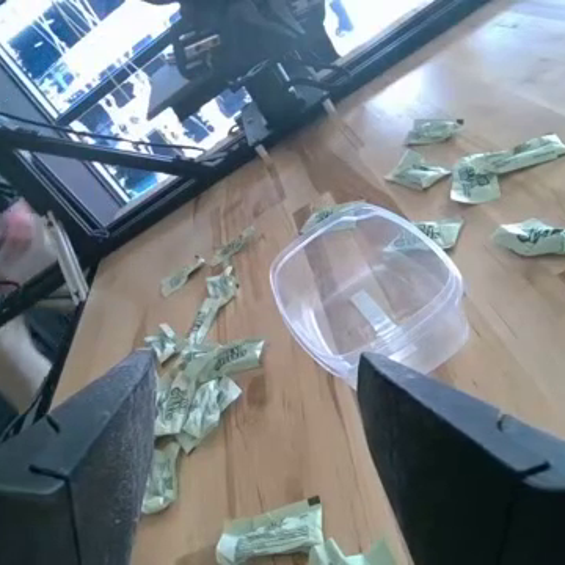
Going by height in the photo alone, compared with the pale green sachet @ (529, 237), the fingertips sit lower.
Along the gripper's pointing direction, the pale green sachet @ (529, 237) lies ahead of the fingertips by 203 millimetres.
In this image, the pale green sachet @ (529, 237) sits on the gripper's right.
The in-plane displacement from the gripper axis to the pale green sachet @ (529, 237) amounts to 181 millimetres right and 26 millimetres down.
